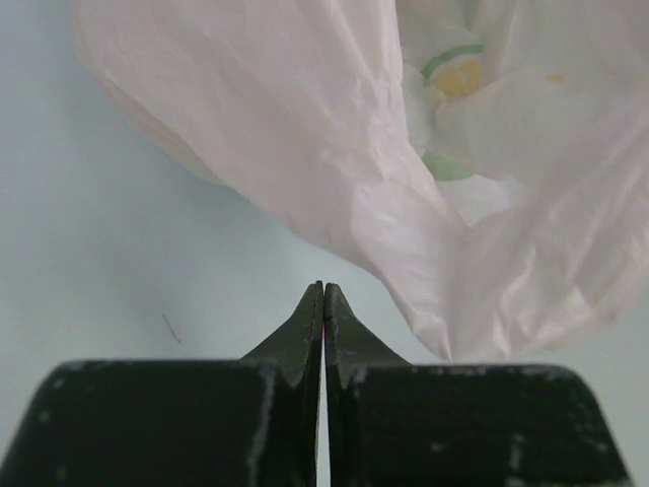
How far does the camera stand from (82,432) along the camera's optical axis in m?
0.030

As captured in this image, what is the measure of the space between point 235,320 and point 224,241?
0.195 ft

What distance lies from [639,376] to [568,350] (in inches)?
2.69

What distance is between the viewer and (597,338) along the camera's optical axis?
0.321 m

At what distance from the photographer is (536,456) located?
0.028m

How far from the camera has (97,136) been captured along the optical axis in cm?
29.0

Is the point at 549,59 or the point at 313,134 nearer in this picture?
the point at 313,134

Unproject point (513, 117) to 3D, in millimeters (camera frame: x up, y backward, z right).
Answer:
(101, -314, 154)

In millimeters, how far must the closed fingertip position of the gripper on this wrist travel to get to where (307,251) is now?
152

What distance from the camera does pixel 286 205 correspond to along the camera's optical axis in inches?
4.15

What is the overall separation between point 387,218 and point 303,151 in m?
0.027

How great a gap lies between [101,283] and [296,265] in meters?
0.143

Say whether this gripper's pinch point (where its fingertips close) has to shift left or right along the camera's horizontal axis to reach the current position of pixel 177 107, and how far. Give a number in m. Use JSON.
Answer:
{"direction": "left", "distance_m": 0.041}

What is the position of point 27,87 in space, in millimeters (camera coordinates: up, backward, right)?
(114, -287, -217)

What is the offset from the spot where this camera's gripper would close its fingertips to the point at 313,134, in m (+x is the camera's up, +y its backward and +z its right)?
(0.044, 0.055, -0.001)

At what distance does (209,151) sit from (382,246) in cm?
5.8

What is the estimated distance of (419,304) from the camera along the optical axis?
96mm

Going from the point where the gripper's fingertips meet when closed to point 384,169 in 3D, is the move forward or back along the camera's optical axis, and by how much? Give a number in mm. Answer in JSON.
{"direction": "back", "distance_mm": 58}

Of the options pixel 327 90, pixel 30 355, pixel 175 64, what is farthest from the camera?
pixel 30 355

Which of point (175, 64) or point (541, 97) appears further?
point (541, 97)

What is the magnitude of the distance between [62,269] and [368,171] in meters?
0.282

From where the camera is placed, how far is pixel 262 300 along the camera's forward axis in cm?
29.7

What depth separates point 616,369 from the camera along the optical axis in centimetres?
32.2

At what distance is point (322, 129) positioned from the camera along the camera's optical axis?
3.66 inches

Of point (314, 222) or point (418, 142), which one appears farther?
point (418, 142)

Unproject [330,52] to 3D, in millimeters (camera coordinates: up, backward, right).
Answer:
(43, -88, 1)

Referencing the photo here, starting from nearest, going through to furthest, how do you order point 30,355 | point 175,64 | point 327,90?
point 327,90 < point 175,64 < point 30,355
